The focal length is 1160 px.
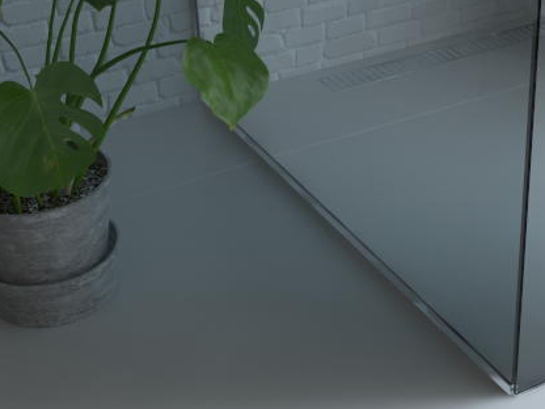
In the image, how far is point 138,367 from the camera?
87.2 inches

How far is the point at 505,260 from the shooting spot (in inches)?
77.7

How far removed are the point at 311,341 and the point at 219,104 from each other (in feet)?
2.20

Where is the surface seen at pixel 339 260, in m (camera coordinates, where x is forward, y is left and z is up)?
(2.47, -0.14, -0.12)

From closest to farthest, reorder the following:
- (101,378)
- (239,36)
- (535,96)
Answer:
(535,96)
(239,36)
(101,378)

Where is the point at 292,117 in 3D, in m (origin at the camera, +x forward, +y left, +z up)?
(2.63, -0.05, 0.20)

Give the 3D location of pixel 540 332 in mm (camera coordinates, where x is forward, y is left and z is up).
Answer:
(2028, -472, -224)

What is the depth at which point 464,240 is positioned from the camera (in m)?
2.08

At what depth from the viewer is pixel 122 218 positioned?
267 centimetres

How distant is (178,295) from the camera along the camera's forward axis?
2401mm

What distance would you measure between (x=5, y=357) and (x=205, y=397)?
0.42m

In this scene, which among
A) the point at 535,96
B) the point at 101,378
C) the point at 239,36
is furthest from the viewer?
the point at 101,378

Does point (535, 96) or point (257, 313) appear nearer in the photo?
point (535, 96)

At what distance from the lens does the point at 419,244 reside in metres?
2.24

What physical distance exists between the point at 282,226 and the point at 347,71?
447 millimetres

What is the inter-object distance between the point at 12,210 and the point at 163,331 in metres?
0.37

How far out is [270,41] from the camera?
8.61 ft

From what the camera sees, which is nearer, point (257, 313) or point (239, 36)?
point (239, 36)

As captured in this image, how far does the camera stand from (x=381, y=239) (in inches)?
94.1

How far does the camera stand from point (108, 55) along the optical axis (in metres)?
2.98

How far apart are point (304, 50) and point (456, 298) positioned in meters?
0.65

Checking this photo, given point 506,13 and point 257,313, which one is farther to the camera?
point 257,313

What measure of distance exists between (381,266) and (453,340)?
0.27 m
